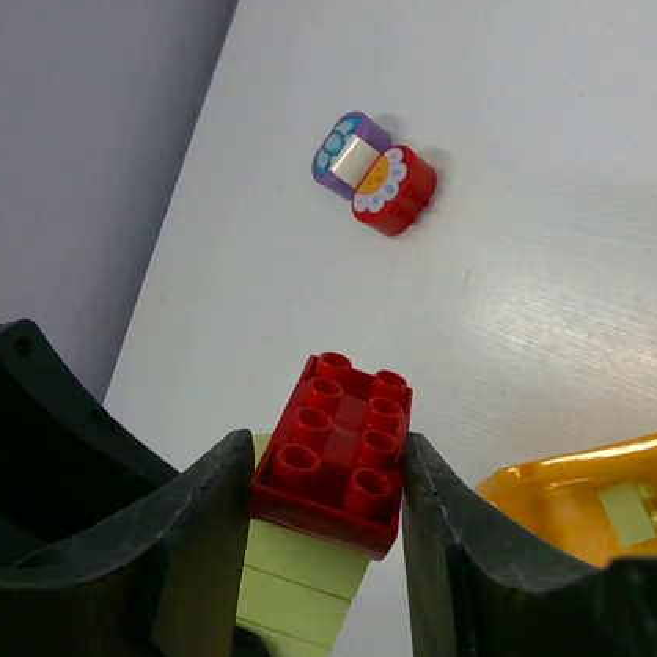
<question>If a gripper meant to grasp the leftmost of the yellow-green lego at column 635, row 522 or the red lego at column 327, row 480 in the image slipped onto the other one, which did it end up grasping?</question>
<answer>the yellow-green lego</answer>
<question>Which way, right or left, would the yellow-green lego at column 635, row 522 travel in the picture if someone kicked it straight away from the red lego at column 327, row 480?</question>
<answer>right</answer>
